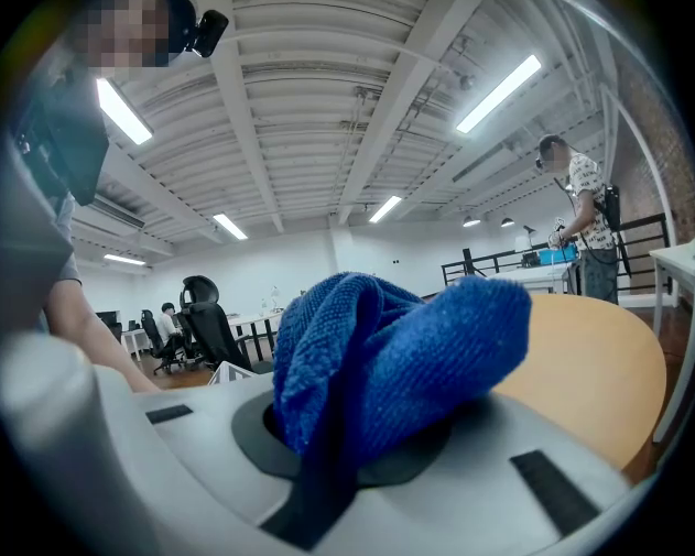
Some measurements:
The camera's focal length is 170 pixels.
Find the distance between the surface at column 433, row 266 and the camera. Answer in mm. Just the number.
4032

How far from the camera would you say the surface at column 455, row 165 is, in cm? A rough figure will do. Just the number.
227

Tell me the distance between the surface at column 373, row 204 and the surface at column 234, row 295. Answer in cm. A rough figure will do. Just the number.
382

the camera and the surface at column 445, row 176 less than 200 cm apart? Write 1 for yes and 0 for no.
0

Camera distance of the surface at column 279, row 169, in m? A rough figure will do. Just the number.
2.12

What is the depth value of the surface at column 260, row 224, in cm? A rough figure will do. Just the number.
353

